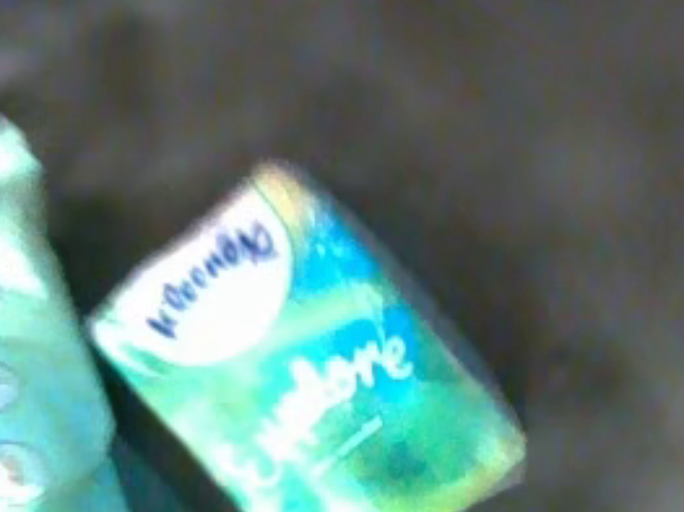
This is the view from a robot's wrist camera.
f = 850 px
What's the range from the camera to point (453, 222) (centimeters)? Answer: 18.5
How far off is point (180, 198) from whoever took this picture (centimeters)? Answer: 19.5
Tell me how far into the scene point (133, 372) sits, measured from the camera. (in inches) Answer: 6.7
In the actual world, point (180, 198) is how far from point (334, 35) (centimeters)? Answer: 5.0
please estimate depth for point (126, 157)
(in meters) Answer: 0.197
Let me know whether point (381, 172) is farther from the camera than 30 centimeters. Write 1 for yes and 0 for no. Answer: 0
